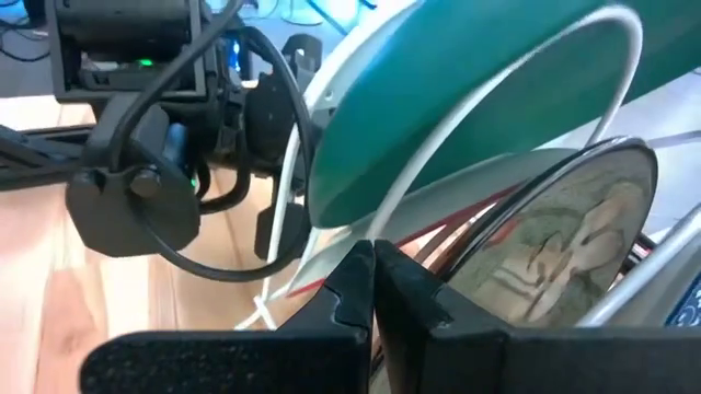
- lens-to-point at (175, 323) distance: 25.8 cm
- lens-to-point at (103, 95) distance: 19.0 cm
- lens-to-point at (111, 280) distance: 27.6 cm
